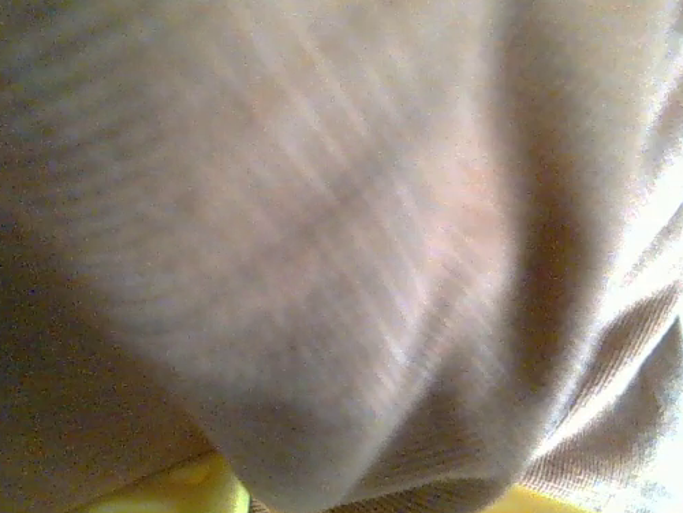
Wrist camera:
Q: Distance from point column 26, row 38 to point column 45, row 259 (inches)? Round it. Don't use digits.
A: One inch.
Q: Estimate the real-world distance between point column 32, row 74 and point column 79, row 264. Report lengths in inches. Round it. Don't use digits.
A: One inch.
Q: What depth does the camera see point column 32, row 74 at (inches)? Round it. Don't use digits.
A: Three inches.
Q: Estimate the camera's range to point column 26, row 38. Report lengths in inches. Round it. Don't use digits.
A: Three inches.
